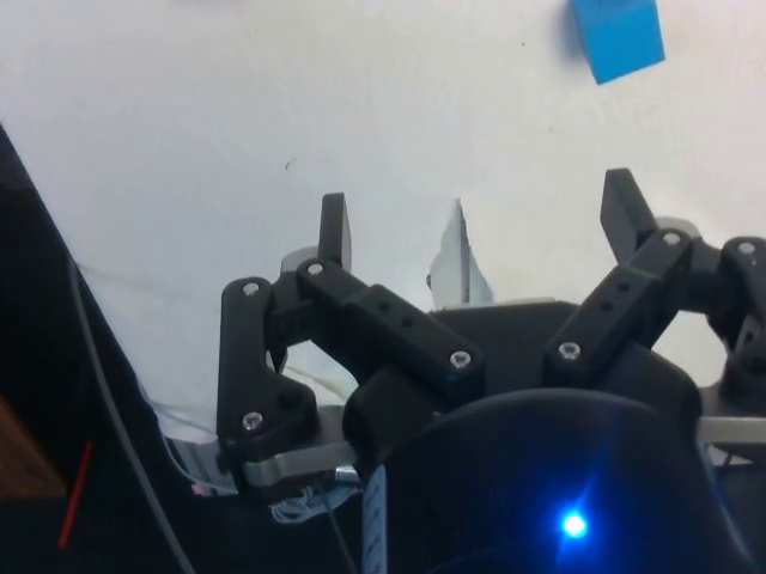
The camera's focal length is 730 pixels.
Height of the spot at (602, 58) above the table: 5 cm
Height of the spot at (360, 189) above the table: 0 cm
